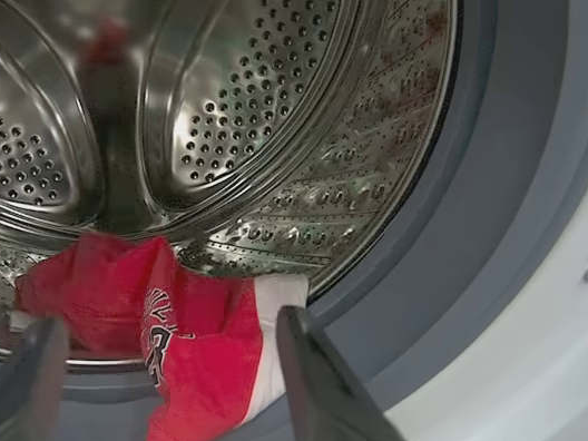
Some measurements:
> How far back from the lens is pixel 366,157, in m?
Somewhere near 0.465 m.
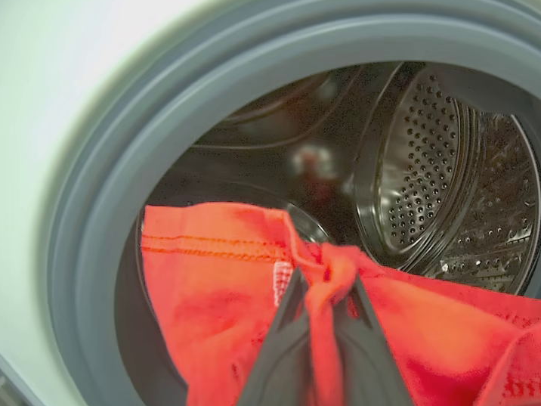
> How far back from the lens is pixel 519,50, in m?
Somewhere near 0.128 m.
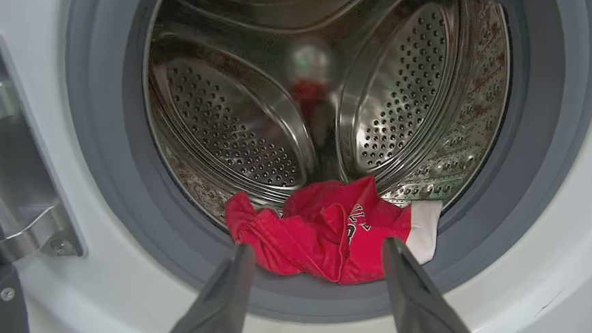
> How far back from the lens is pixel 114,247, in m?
Somewhere near 0.225 m.
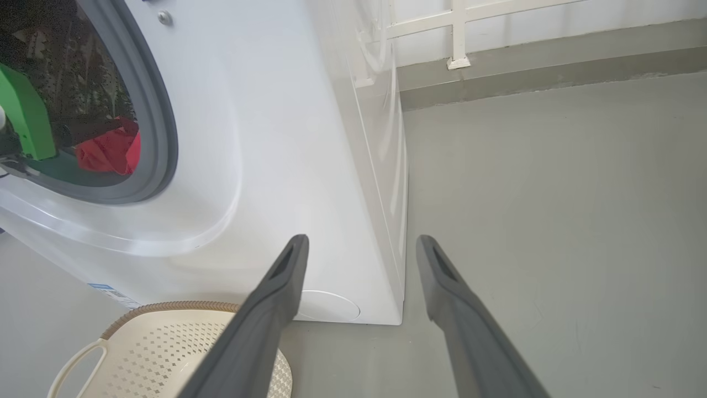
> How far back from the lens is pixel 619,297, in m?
Somewhere near 0.346 m.
